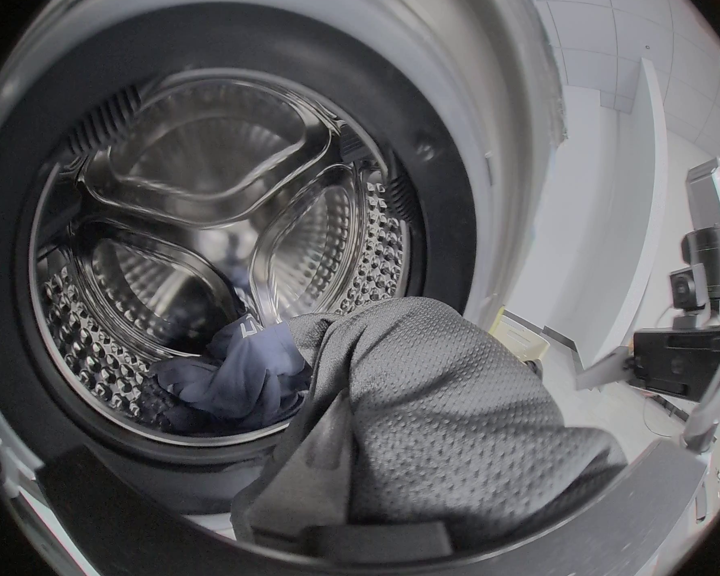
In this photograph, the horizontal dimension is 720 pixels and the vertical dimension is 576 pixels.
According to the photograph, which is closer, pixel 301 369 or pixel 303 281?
pixel 301 369

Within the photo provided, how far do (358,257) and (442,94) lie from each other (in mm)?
372

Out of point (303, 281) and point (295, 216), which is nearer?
point (295, 216)

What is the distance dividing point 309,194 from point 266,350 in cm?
25.9

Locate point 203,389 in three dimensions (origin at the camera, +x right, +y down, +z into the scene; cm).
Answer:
(-19.4, 12.7, 21.0)

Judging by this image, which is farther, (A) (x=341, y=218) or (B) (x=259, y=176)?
(A) (x=341, y=218)

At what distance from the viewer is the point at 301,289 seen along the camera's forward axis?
422mm

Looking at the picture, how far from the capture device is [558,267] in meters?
1.534

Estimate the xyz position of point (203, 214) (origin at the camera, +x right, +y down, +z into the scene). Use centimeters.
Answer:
(-22.0, -10.1, 24.4)

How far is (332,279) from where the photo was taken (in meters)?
0.459

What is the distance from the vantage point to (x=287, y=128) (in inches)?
10.57

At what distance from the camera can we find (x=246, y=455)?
0.167 m

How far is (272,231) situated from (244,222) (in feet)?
0.156

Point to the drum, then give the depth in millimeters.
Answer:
[198,170], 218 millimeters

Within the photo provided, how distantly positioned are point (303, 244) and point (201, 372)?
0.264 m

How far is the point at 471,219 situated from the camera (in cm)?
11.1

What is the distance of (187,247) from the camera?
0.253 m

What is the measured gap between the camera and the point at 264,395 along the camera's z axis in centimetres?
23.7
